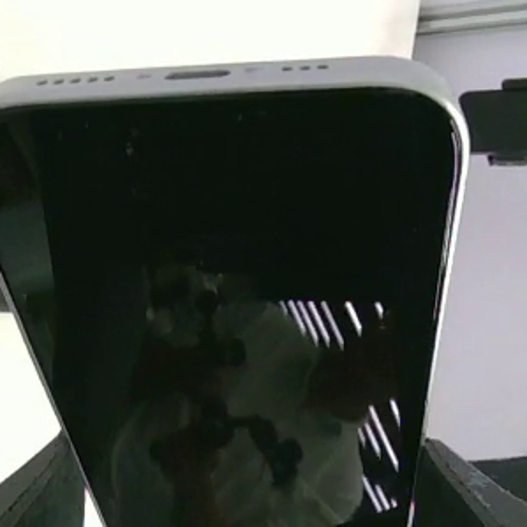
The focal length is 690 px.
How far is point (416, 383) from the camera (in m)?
0.114
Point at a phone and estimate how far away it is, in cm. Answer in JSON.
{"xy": [217, 242], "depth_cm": 9.8}
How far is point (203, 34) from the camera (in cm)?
54.0
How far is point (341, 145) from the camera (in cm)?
8.6
